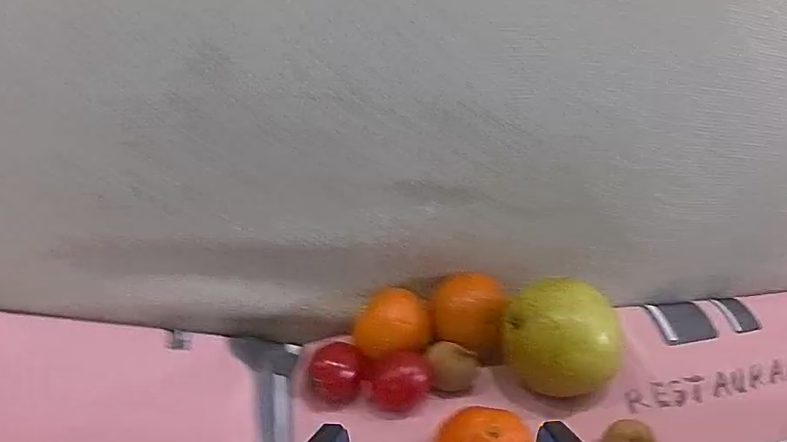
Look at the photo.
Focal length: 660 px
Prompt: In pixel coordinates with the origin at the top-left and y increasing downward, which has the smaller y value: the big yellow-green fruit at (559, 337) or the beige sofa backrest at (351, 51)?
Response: the beige sofa backrest

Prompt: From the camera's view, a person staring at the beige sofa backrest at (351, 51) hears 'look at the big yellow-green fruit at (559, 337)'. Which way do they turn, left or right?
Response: right

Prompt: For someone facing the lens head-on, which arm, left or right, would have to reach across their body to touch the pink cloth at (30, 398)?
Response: left

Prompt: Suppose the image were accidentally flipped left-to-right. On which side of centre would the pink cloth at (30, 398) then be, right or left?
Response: right

